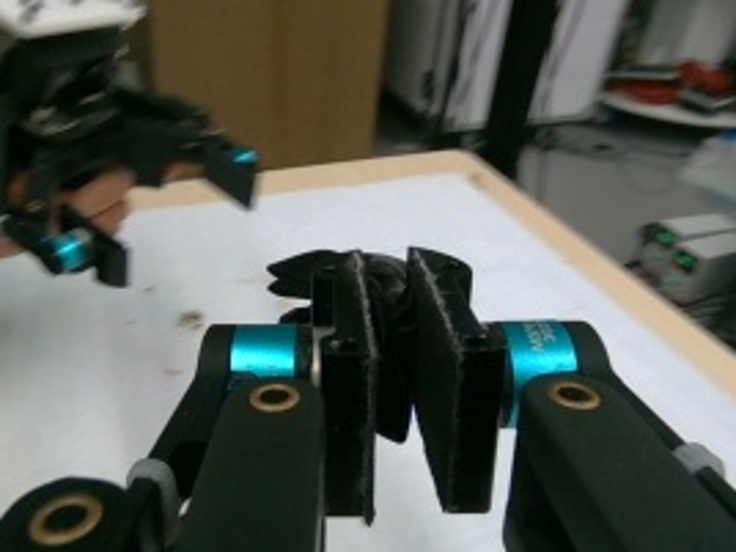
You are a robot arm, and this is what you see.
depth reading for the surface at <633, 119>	2851 mm
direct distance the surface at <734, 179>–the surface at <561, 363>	2673 mm
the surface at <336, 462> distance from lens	83 mm
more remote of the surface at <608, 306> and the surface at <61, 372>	The surface at <608, 306>
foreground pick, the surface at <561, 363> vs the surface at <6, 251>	The surface at <561, 363>
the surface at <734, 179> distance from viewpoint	2357 mm
